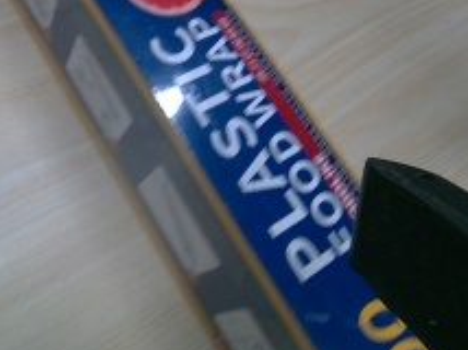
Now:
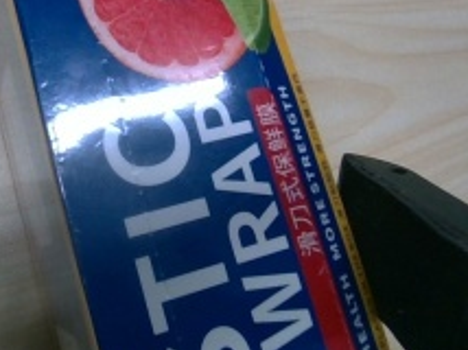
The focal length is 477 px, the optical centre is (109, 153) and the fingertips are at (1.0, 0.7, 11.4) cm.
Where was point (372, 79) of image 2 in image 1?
[280, 25]
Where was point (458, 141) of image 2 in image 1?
[342, 55]
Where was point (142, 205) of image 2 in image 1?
[176, 73]
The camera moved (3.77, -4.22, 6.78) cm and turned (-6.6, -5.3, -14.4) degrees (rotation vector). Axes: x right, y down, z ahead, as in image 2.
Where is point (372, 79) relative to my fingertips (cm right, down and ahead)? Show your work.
In image 1: (280, 25)
Lens distortion: small
Without the rotation = (280, 25) rotated by (6.6, 5.3, 14.4) degrees = (374, 15)
Parallax in y = 15 - 79 = -64 px
Pixels from centre = 15 - 153 = -138 px
Depth = (focal length * move down - pixels from centre * move ahead) / parallax = (477 * (-4.22) - (-138) * 6.78) / (-64) = (-2012.94 - (-935.64)) / (-64) = -1077.3 / (-64) = 16.8 cm
Right of the camera = (x - centre x) * depth / focal length = (372 - 109) * 16.8 / 477 = 9.3 cm
Down from the camera = (y - centre y) * depth / focal length = (79 - 153) * 16.8 / 477 = -2.6 cm
Offset = (right, down, depth) - fingertips = (9.3, -2.6, 16.8) - (1.0, 0.7, 11.4) = (8.3, -3.3, 5.4) cm
Between the fingers? no
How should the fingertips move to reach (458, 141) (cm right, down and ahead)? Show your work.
In image 1: (342, 55)
Lens distortion: small
Without the rotation = (342, 55) rotated by (6.6, 5.3, 14.4) degrees = (432, 62)
Parallax in y = 62 - 141 = -79 px
Pixels from centre = 62 - 153 = -91 px
Depth = (focal length * move down - pixels from centre * move ahead) / parallax = (477 * (-4.22) - (-91) * 6.78) / (-79) = (-2012.94 - (-616.98)) / (-79) = -1395.96 / (-79) = 17.7 cm
Right of the camera = (x - centre x) * depth / focal length = (458 - 109) * 17.7 / 477 = 13.0 cm
Down from the camera = (y - centre y) * depth / focal length = (141 - 153) * 17.7 / 477 = -0.4 cm
Offset = (right, down, depth) - fingertips = (13.0, -0.4, 17.7) - (1.0, 0.7, 11.4) = (12.0, -1.1, 6.3) cm
Between the fingers? no
